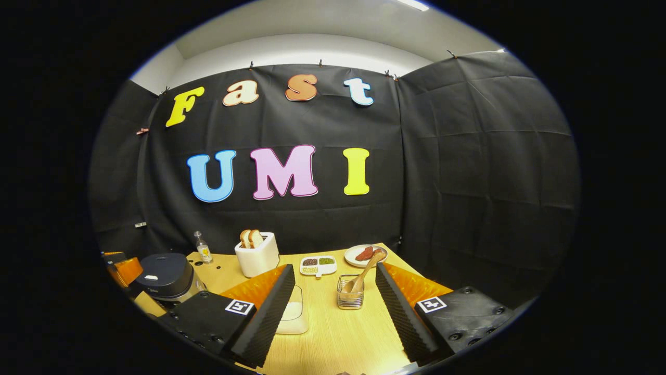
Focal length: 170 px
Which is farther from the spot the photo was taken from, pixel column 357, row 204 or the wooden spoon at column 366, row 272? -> pixel column 357, row 204
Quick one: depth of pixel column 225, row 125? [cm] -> 74.0 cm
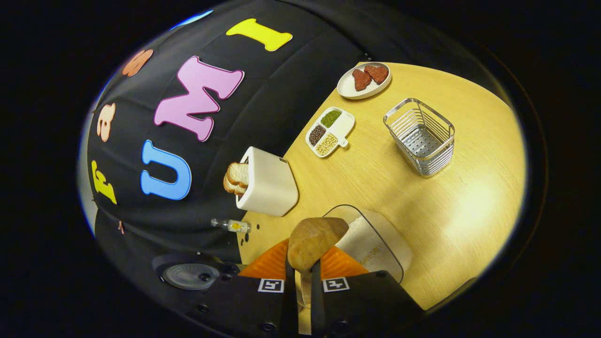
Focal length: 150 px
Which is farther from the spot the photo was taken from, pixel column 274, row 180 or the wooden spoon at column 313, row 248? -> pixel column 274, row 180
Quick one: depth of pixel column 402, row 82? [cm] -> 26.0 cm
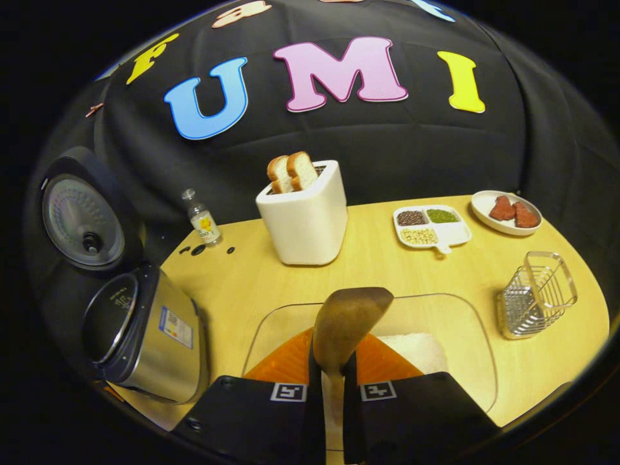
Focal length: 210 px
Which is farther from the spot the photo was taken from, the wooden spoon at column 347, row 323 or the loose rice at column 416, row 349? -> the loose rice
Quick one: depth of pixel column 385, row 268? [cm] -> 33.9 cm
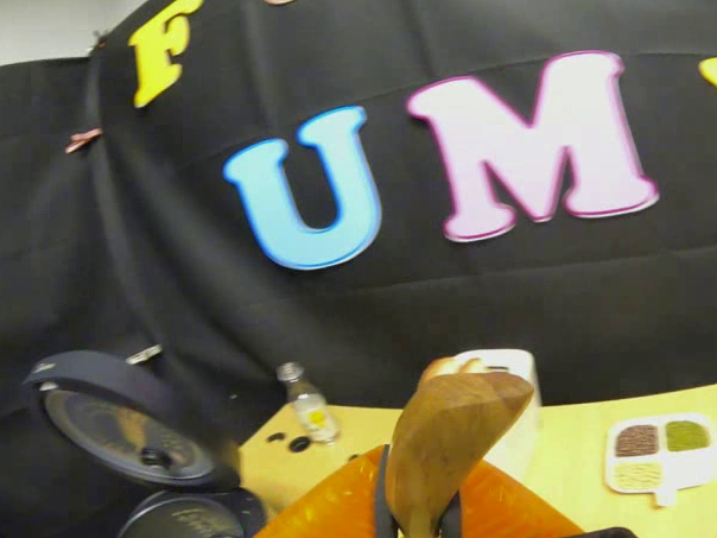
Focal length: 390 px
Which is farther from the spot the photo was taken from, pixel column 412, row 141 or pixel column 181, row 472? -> pixel column 412, row 141
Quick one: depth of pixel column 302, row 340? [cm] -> 79.8 cm
